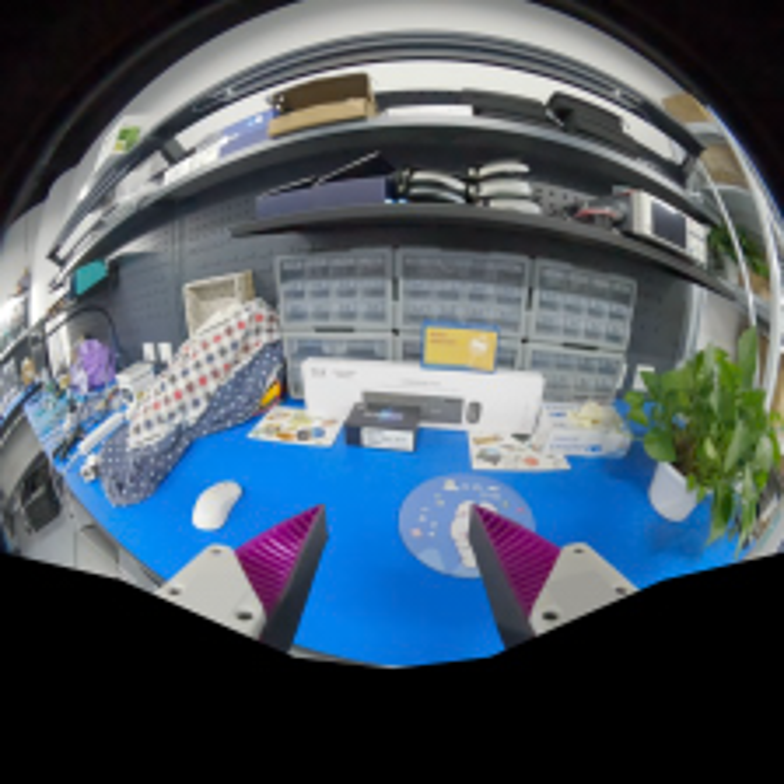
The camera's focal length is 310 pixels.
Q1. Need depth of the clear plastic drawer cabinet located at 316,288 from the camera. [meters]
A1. 0.658

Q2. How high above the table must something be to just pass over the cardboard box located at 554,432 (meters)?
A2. 0.071

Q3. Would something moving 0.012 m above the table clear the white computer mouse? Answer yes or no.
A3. no

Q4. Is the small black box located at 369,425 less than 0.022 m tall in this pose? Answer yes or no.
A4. no

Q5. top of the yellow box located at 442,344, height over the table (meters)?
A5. 0.221

